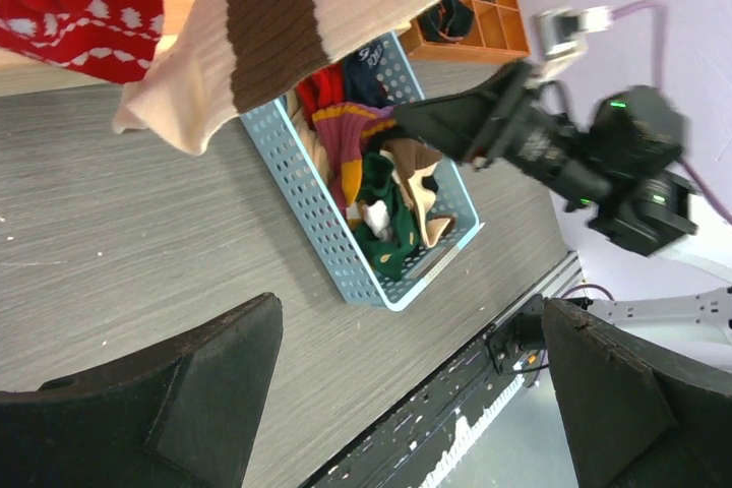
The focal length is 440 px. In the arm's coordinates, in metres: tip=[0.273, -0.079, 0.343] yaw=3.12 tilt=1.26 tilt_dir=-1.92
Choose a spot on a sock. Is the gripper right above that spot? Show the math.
Sock: at (251, 46)
Where the gripper would land: (148, 335)
Offset right in the image ≈ -0.044 m (as if seen from straight overhead; perspective puts the point's pixel right of the landing spot)
Offset up in the image ≈ 0.103 m
Image right, in the arm's axes = (cos(yaw), sin(yaw)) = (cos(3.12), sin(3.12)) = (-1.000, 0.022)
Image up, in the arm's axes = (-sin(yaw), cos(yaw)) = (-0.022, -1.000)
Move = offset right × image right + offset up × image up = -0.044 × (-1.000, 0.022) + 0.103 × (-0.022, -1.000) = (0.042, -0.104) m
New position = tip + move = (0.273, -0.079) + (0.042, -0.104) = (0.315, -0.183) m
Length of the move = √(0.042² + (-0.104)²) = 0.112 m
Lined up (within 0.02 m)? 0.112 ≥ 0.02, so no
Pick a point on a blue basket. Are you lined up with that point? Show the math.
Blue basket: at (368, 289)
Where the gripper would land: (148, 335)
Offset right in the image ≈ 0.192 m
Offset up in the image ≈ 0.054 m
Image right, in the arm's axes = (cos(yaw), sin(yaw)) = (cos(3.12), sin(3.12)) = (-1.000, 0.022)
Image up, in the arm's axes = (-sin(yaw), cos(yaw)) = (-0.022, -1.000)
Move = offset right × image right + offset up × image up = 0.192 × (-1.000, 0.022) + 0.054 × (-0.022, -1.000) = (-0.193, -0.050) m
New position = tip + move = (0.273, -0.079) + (-0.193, -0.050) = (0.080, -0.129) m
Length of the move = √((-0.193)² + (-0.050)²) = 0.199 m
Lined up (within 0.02 m)? 0.199 ≥ 0.02, so no
